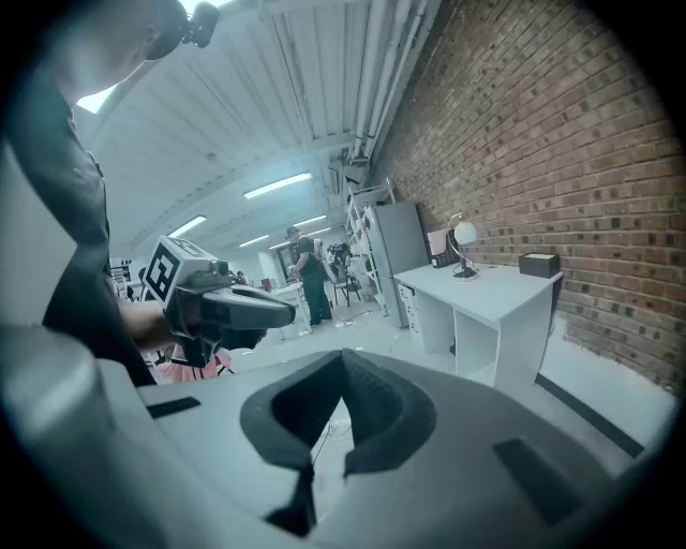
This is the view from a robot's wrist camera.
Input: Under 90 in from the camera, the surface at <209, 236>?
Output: no
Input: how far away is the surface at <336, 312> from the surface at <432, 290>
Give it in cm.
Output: about 244.2 cm
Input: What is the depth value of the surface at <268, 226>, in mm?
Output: about 3724 mm
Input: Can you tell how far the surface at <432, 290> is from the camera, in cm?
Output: about 91.4 cm
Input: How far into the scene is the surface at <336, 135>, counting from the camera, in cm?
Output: about 202.2 cm
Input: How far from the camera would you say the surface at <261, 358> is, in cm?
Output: about 199.0 cm
